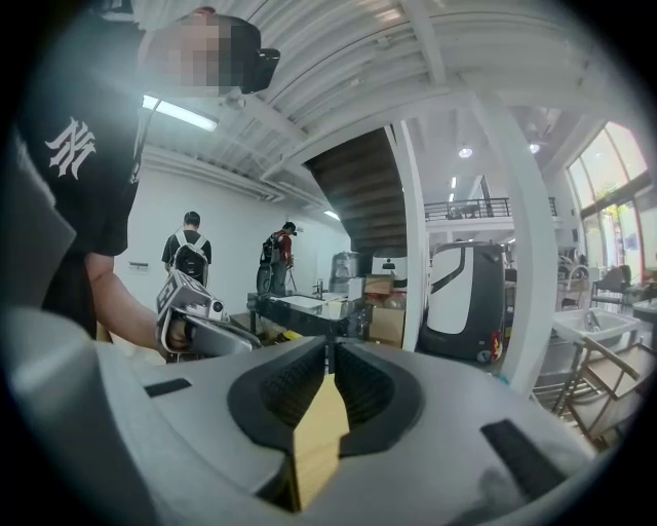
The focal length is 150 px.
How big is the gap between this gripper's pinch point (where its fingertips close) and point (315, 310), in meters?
0.842

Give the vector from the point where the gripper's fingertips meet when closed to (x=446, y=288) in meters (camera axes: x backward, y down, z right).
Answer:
(-1.069, 0.186, 1.043)

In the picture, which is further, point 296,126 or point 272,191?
point 272,191

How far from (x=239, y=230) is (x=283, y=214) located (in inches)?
45.87

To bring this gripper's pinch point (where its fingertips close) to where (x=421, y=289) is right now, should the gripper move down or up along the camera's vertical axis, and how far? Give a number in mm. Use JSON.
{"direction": "down", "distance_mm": 193}

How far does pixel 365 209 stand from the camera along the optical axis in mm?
2572

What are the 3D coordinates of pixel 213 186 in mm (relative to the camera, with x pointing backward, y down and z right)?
(-2219, -1317, -2037)

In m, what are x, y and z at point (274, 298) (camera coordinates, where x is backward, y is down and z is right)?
(-1.155, 0.289, -0.419)

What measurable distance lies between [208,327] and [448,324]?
1602mm

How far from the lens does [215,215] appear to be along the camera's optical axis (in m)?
2.290

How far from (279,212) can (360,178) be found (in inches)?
80.29

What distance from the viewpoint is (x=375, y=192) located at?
2252 millimetres

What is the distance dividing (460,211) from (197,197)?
8209 millimetres

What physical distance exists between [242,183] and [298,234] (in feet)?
5.994

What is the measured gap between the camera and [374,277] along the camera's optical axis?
1.803 meters

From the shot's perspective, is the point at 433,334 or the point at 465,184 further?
the point at 465,184

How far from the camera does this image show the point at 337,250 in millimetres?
5183

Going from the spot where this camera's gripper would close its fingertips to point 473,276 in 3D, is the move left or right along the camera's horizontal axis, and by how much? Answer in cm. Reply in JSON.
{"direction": "right", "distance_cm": 122.1}

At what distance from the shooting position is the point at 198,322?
0.479ft

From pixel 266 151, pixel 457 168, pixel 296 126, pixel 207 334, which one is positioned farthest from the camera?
pixel 457 168

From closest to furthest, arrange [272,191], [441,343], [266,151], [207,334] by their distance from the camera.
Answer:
[207,334], [441,343], [266,151], [272,191]

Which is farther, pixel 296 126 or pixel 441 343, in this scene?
pixel 296 126

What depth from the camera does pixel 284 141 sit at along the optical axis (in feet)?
6.080

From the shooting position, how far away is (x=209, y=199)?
2.198 meters

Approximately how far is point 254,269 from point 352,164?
253.8 cm

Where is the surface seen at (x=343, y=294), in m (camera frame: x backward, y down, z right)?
(-2.247, 0.487, 0.216)

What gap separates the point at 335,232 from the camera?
16.721 feet
